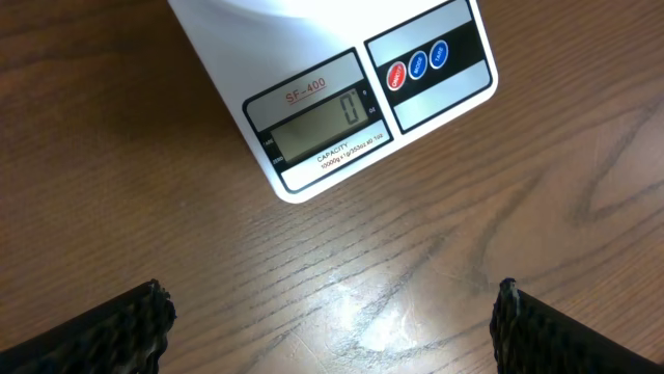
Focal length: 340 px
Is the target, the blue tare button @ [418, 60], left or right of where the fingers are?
right
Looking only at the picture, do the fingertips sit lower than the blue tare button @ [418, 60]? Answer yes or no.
yes
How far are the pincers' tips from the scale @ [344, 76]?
12.6 cm
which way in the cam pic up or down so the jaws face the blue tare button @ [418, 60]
up
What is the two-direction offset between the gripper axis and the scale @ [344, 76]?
0.6 cm to the right / 4.6 cm up
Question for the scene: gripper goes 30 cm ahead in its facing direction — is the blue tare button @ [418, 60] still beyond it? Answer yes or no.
no
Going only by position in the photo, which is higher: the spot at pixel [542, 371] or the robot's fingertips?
the robot's fingertips
